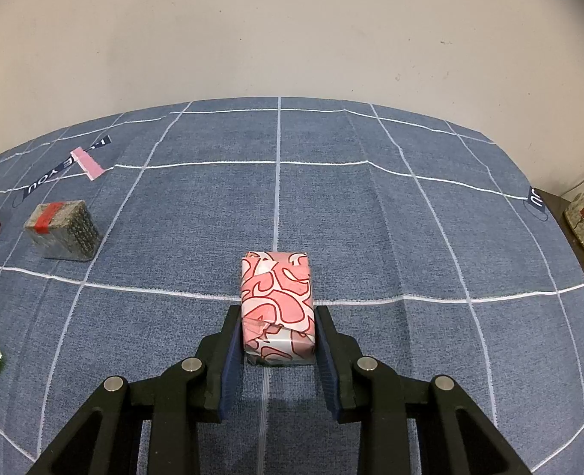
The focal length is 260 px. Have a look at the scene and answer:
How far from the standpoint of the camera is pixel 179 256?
14.9 centimetres

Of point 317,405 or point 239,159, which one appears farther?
point 239,159

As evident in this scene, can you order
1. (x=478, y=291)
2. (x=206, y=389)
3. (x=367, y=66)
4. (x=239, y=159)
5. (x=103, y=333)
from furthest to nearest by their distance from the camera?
1. (x=367, y=66)
2. (x=239, y=159)
3. (x=478, y=291)
4. (x=103, y=333)
5. (x=206, y=389)

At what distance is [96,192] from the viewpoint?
19.0 centimetres

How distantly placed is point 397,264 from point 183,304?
127 mm

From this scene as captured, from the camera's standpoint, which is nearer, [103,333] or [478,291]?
[103,333]

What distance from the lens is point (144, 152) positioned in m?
0.230

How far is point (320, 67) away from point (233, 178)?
22.3cm

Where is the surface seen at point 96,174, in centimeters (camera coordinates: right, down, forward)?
(-19.6, -6.7, 20.8)

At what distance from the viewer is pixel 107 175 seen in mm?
205

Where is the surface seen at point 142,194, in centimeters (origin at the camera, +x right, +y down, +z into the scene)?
(-12.0, -3.6, 18.7)

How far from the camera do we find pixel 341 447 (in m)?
0.086

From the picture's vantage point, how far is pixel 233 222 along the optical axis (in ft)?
0.554

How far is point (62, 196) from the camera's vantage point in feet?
0.610

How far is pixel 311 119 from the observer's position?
0.279 meters

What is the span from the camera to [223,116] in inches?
11.08

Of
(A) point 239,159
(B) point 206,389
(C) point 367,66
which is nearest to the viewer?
(B) point 206,389

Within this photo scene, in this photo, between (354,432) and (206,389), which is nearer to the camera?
(206,389)

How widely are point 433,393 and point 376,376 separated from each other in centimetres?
2.0

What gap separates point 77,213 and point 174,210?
0.072 metres

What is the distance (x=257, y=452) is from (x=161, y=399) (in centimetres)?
5.8

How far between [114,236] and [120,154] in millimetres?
128

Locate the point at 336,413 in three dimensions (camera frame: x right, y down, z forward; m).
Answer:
(0.014, 0.051, 0.064)
